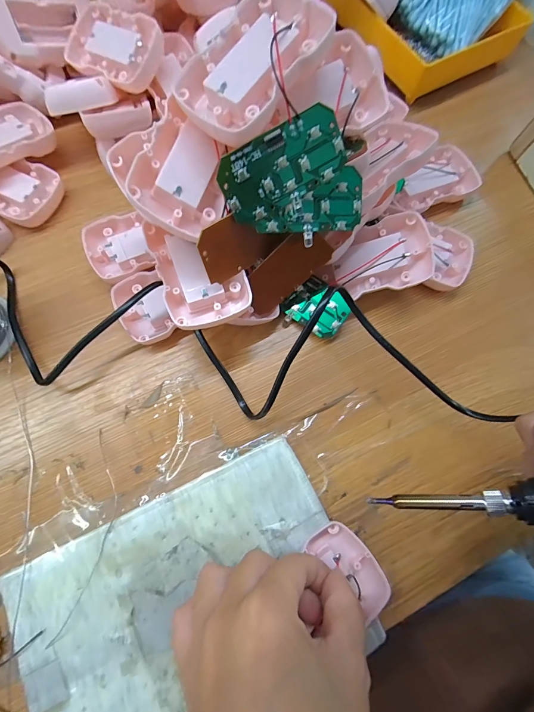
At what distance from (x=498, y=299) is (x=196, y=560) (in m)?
0.32

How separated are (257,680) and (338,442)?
0.15 meters

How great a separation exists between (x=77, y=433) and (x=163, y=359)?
0.08 metres

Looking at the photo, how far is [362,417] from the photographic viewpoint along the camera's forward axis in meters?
0.25

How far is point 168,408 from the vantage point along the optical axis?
0.804ft

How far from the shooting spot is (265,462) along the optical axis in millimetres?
232

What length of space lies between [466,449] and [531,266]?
0.608 feet

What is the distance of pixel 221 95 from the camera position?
176mm

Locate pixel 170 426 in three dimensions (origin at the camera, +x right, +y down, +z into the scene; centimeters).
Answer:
(-7.0, 5.1, 24.1)

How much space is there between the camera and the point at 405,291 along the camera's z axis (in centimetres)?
27.9

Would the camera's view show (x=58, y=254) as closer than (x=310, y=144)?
No

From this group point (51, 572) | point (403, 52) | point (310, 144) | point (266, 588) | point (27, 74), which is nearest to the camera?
point (266, 588)

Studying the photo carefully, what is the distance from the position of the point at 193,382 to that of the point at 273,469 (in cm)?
8.7

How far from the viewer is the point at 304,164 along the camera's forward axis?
0.19 meters

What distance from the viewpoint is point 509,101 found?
0.38 meters

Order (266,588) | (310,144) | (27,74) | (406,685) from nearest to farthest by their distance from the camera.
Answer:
(266,588) < (310,144) < (406,685) < (27,74)

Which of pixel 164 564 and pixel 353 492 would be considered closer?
pixel 164 564

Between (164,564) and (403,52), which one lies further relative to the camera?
(403,52)

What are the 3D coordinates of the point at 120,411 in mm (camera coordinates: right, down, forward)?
(-107, 40, 243)

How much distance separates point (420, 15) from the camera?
0.33 metres

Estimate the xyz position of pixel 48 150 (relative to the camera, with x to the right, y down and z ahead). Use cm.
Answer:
(-19.2, -18.0, 29.1)

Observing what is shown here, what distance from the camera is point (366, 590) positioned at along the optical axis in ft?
0.66

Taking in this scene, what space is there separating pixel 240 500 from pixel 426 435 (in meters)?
0.14
